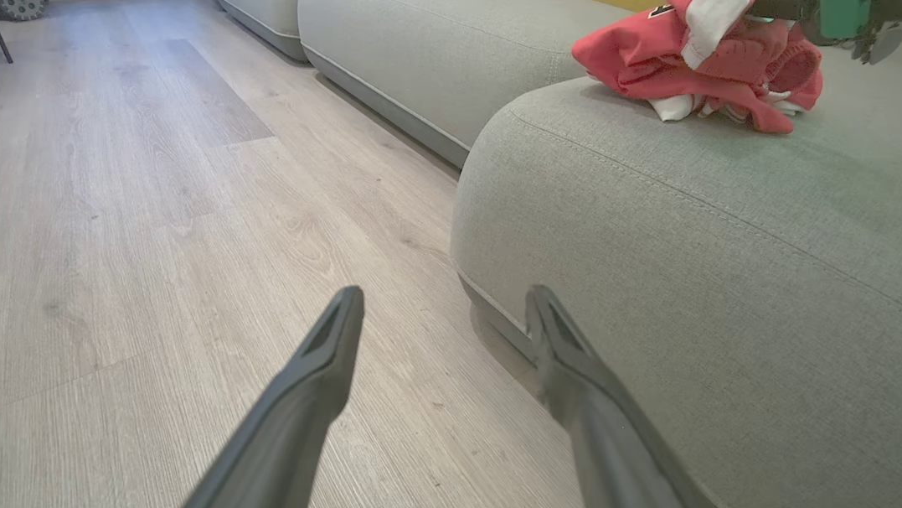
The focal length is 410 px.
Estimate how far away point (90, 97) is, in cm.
123.1
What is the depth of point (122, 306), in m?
0.61
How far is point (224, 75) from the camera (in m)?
1.46
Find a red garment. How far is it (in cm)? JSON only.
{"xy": [687, 49], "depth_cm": 33.6}
